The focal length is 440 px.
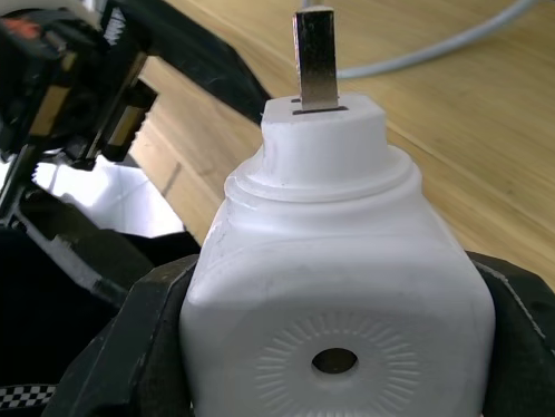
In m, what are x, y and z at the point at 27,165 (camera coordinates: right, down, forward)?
(-0.085, -0.015, 0.150)

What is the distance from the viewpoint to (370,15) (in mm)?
292

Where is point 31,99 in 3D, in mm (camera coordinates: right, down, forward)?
(-76, -33, 135)

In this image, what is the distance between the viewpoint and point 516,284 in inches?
2.88

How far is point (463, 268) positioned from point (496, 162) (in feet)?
0.598

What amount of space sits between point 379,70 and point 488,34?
6.7 centimetres

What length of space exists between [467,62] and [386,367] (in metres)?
0.217

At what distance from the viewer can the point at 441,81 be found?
251 millimetres

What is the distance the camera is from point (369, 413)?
0.267 ft

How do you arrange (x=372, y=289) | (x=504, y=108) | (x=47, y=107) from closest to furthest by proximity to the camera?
(x=372, y=289), (x=47, y=107), (x=504, y=108)

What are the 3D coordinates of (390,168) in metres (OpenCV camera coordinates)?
(0.020, -0.007, 0.078)

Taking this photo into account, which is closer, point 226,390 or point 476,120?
point 226,390

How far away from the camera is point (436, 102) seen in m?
0.253

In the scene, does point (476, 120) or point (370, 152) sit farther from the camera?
point (476, 120)

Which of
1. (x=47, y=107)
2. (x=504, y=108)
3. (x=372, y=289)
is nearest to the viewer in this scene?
(x=372, y=289)

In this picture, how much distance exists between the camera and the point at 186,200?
42.6 cm

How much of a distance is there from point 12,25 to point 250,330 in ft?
0.418

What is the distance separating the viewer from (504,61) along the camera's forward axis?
0.229 metres

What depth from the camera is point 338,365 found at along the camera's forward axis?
0.079m

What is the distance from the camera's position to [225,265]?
0.071 meters

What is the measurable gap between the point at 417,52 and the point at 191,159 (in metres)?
0.241
